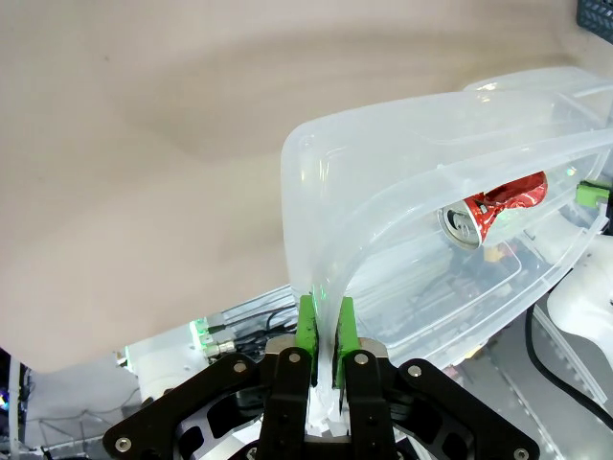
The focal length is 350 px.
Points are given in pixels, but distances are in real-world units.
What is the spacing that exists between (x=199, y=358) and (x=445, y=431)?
1.791 feet

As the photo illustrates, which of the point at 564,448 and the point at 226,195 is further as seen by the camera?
the point at 564,448

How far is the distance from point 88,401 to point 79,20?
264.8cm

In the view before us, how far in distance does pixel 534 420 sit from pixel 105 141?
116.02 inches

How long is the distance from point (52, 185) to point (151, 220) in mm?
104

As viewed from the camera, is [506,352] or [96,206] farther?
[506,352]

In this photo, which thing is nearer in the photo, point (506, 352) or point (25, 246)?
point (25, 246)

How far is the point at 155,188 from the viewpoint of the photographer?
0.293 meters

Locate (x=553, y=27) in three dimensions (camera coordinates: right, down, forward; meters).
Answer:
(0.338, -0.284, 0.324)

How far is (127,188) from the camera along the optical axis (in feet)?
0.920

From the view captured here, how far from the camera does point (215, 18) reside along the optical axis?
0.217 metres

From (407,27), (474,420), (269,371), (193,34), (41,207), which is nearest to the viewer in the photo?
(474,420)

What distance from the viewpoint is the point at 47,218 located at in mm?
260

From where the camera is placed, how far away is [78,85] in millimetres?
204

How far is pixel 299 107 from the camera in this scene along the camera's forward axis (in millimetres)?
296

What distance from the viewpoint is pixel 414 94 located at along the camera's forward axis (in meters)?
0.331

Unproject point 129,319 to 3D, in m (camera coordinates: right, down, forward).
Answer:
(-0.223, 0.106, 0.390)

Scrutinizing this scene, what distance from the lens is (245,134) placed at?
29.4 cm

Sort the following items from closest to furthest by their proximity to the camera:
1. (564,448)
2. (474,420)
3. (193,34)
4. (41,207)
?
1. (474,420)
2. (193,34)
3. (41,207)
4. (564,448)

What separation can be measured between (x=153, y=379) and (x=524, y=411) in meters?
2.695

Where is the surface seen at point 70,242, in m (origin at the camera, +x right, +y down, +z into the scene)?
(-0.232, 0.008, 0.287)

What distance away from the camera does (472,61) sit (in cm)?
32.7

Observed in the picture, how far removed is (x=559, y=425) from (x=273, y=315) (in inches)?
100.98
